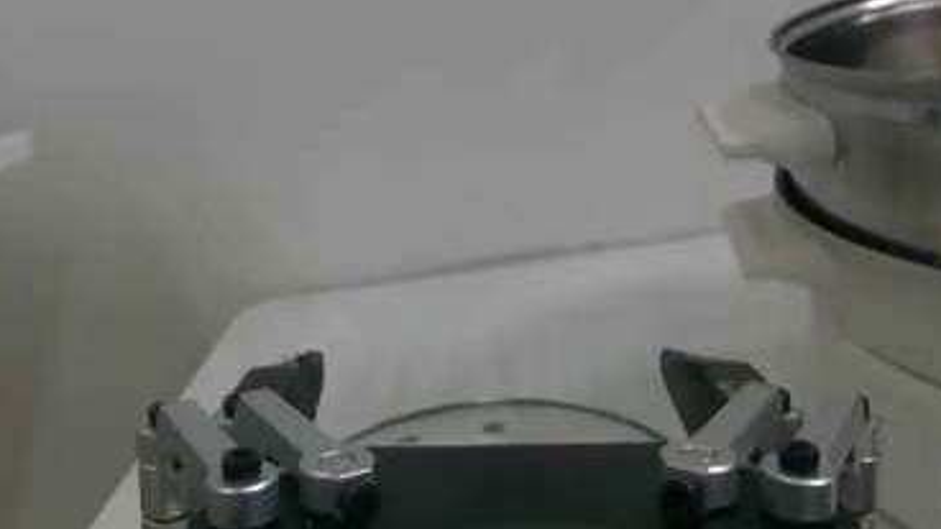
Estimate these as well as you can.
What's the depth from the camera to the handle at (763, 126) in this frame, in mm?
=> 359 mm
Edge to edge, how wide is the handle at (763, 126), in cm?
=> 3.9 cm
